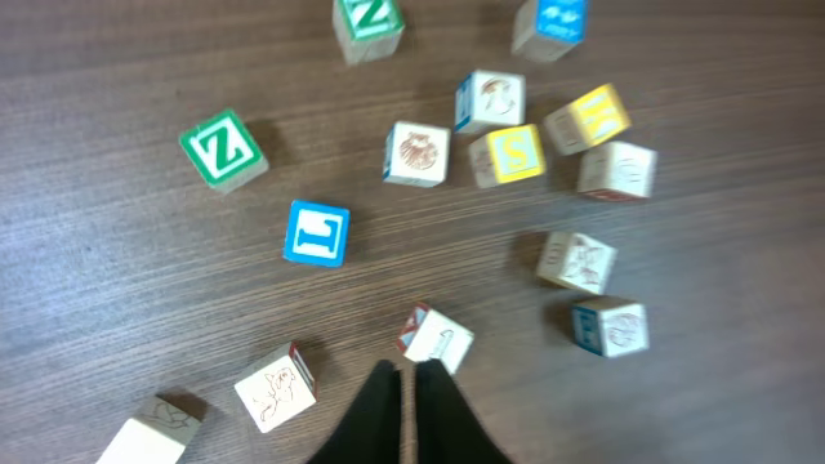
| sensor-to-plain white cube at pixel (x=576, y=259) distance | 248 mm |
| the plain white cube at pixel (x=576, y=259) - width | 41 mm |
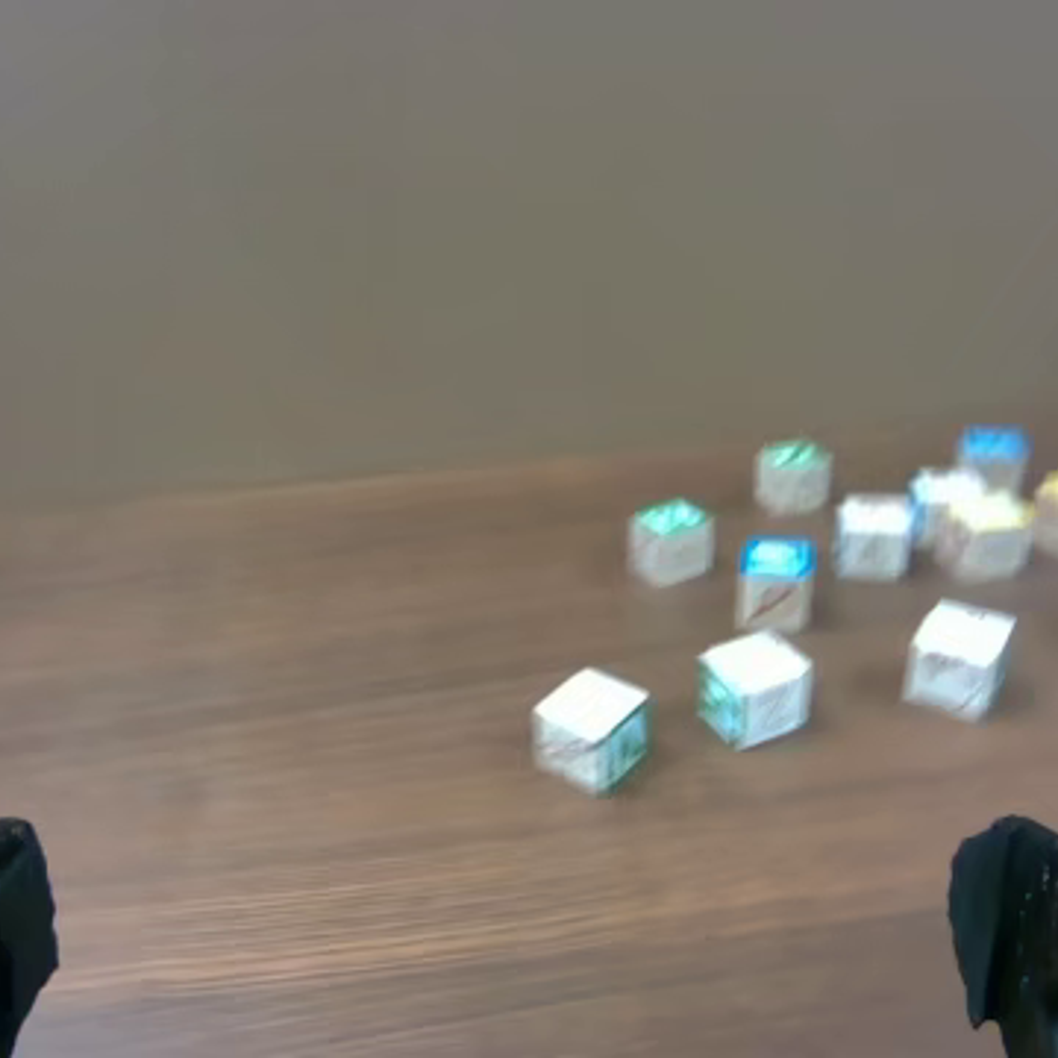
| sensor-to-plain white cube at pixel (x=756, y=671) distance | 371 mm |
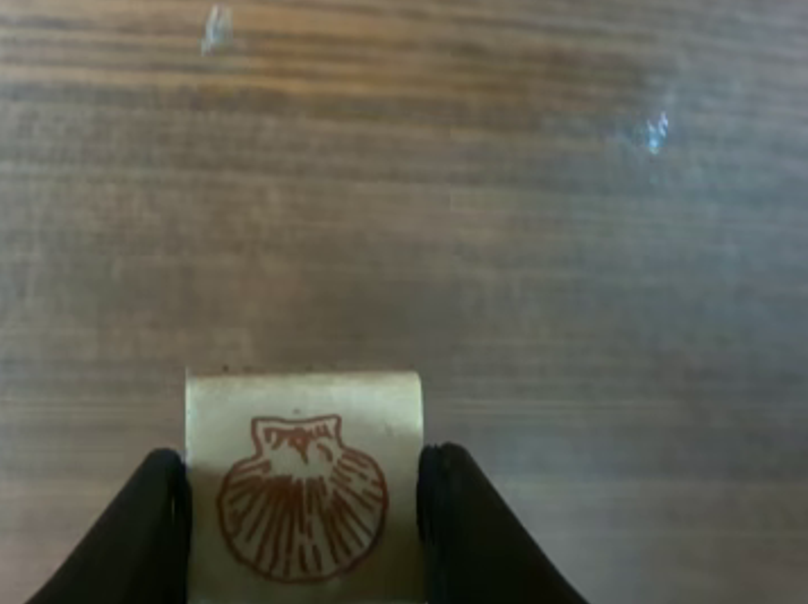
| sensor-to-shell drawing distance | 92 mm |
